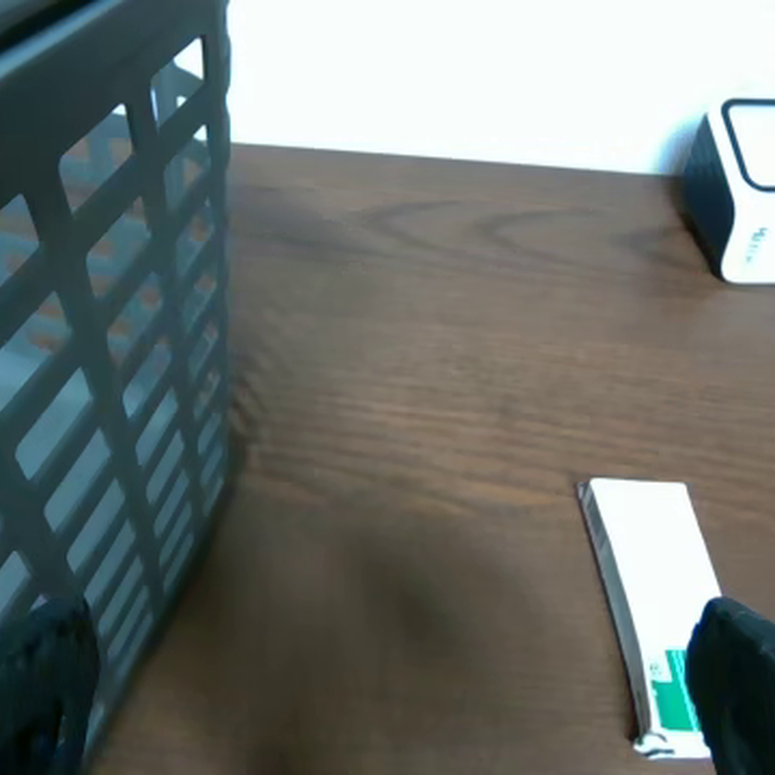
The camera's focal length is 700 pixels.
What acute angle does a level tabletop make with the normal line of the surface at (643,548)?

Around 90 degrees.

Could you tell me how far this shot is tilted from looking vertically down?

Around 42 degrees.

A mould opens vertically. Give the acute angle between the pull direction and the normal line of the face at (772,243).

Around 89 degrees.

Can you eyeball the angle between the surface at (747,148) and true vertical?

Around 74 degrees.

